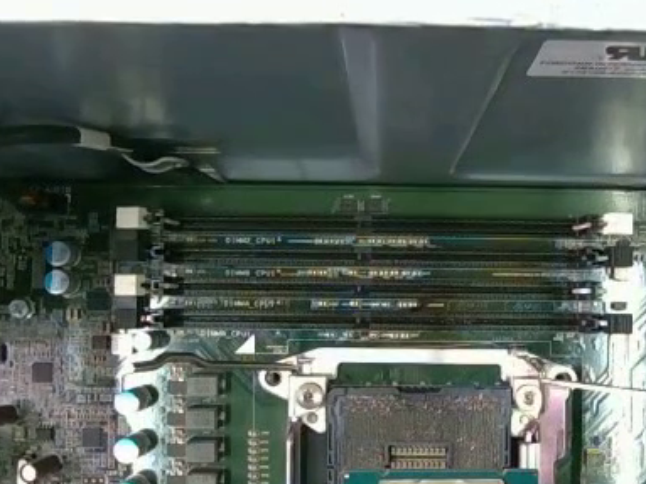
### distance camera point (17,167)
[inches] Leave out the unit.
8.2

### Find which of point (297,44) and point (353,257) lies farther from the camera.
point (353,257)

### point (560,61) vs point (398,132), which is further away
point (398,132)

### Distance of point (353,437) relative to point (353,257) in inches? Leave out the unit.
2.3

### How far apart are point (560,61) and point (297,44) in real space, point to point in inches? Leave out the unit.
1.7

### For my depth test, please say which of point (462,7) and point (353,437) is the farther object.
point (353,437)

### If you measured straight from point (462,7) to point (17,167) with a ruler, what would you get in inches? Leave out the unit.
6.8

